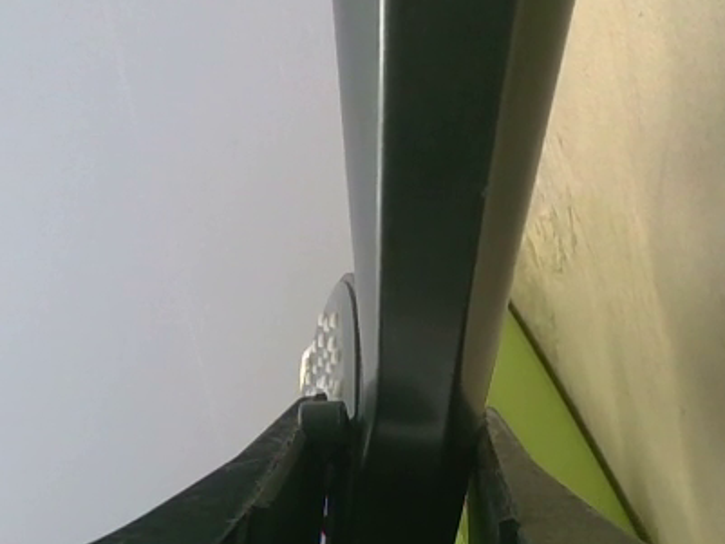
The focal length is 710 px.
- Let me know the depth of the point at 583,167.
- The point at 583,167 appears at a camera distance of 25.8 cm.
- Let me know the depth of the point at 637,239.
- The point at 637,239 appears at a camera distance of 22.5 cm.
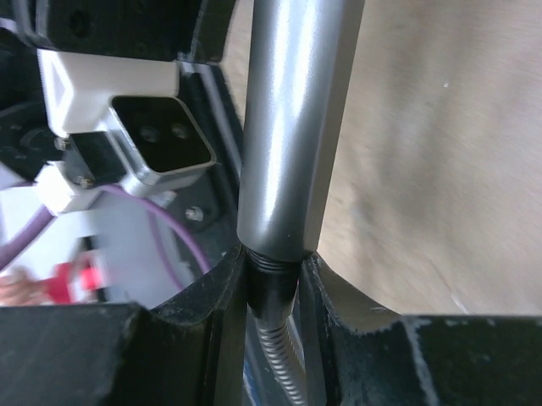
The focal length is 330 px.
- Let me know the depth of the point at 209,297.
- The point at 209,297 appears at a camera distance of 8.5 cm.
- Let me know the depth of the point at 425,52.
- The point at 425,52 appears at a camera distance of 14.5 cm.
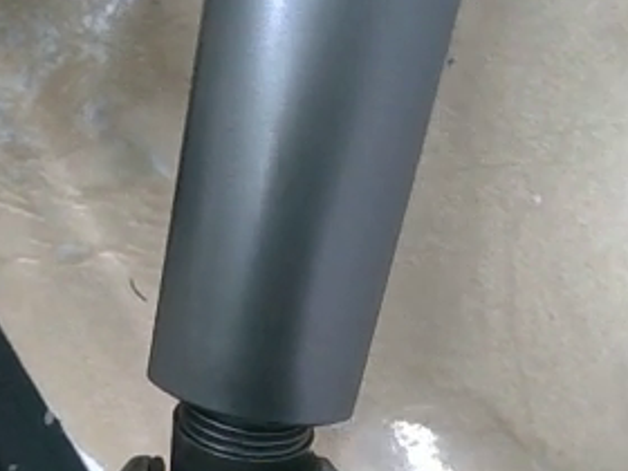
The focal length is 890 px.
- Let me know the depth of the point at 265,128.
- The point at 265,128 appears at a camera distance of 11.1 cm.
- Let me know the depth of the point at 205,274.
- The point at 205,274 appears at a camera distance of 11.8 cm.
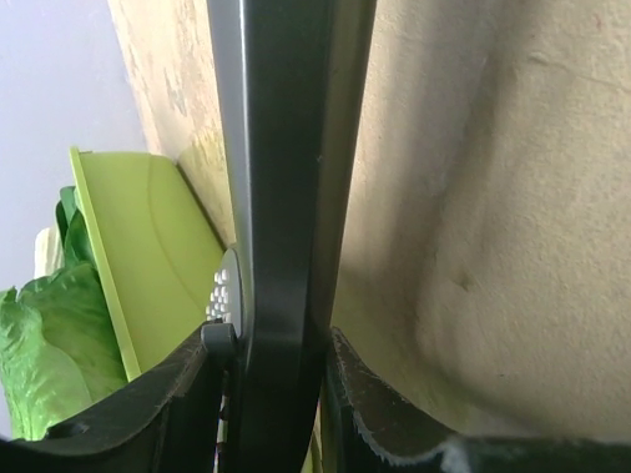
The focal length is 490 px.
- Let me know the depth of the point at 23,114.
- The point at 23,114 appears at a camera distance of 53.1 cm.
- Let me know the depth of the point at 337,49.
- The point at 337,49 appears at a camera distance of 6.4 cm.
